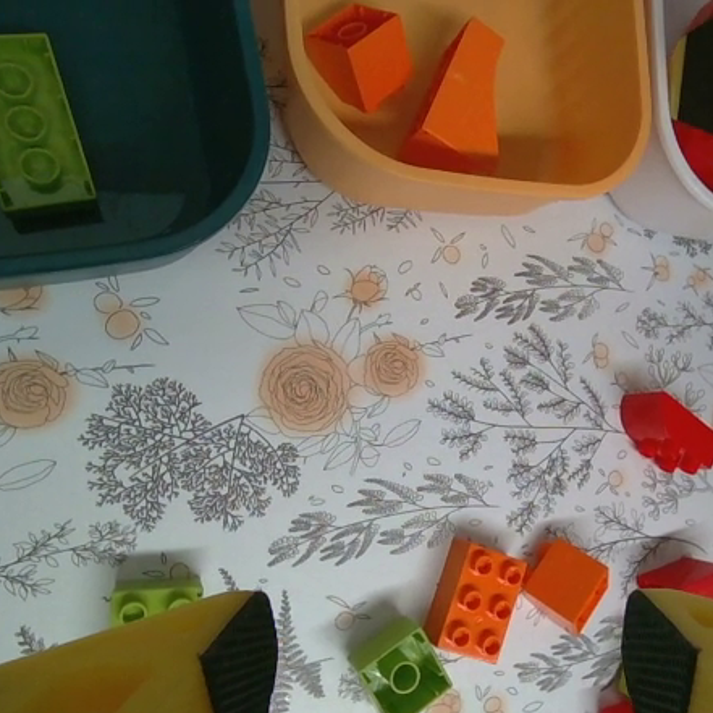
Horizontal side of the fingertips where the red brick at <671, 430> appears: right
In this image, the farther of the orange brick at <477, 599> and the teal tub at <157, 194> from the gripper's fingertips is the teal tub.
The green brick at <401, 670> lies, in relation to the red brick at <671, 430>, on the left side of it in the image.
The teal tub at <157, 194> is the target; the vertical direction the green brick at <401, 670> needs to travel in the image is up.
From the orange tub at <561, 130>, the jaws are off to the left as seen in the photo.
The orange brick at <477, 599> is the target; the vertical direction the red brick at <671, 430> needs to travel in the image is down.
